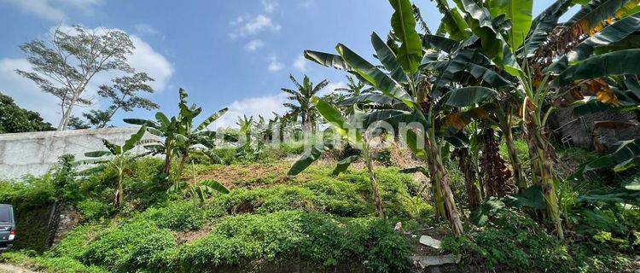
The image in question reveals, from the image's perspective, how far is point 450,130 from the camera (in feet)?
19.8

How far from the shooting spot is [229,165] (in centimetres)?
1260

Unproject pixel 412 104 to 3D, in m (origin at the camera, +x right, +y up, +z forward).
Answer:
(1.62, 0.56, 5.32)

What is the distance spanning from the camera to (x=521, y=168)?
5602mm

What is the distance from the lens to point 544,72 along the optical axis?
4.95 metres

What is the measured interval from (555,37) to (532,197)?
9.32ft

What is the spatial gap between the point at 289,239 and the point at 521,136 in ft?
15.7

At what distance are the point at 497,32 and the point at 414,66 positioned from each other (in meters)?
1.32

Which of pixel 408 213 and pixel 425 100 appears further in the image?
pixel 408 213

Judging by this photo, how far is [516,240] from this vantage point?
15.3ft

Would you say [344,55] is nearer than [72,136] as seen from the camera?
Yes

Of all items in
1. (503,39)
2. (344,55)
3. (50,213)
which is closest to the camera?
(503,39)

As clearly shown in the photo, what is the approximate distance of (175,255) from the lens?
213 inches

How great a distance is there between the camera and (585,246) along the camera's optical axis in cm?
469

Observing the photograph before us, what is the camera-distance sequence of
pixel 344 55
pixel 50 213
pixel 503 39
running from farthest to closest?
pixel 50 213, pixel 344 55, pixel 503 39

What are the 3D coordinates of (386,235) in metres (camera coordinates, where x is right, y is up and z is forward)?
(1.05, -1.56, 4.76)

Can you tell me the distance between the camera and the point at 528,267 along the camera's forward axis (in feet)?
14.2

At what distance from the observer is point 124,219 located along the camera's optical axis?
8.46m

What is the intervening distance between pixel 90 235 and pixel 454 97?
9.31 m

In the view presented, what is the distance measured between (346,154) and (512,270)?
28.7 ft

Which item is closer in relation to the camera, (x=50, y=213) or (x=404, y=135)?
(x=404, y=135)

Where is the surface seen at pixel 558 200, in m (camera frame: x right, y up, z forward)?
(3.94, -1.06, 5.01)

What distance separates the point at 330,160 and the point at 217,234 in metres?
7.31
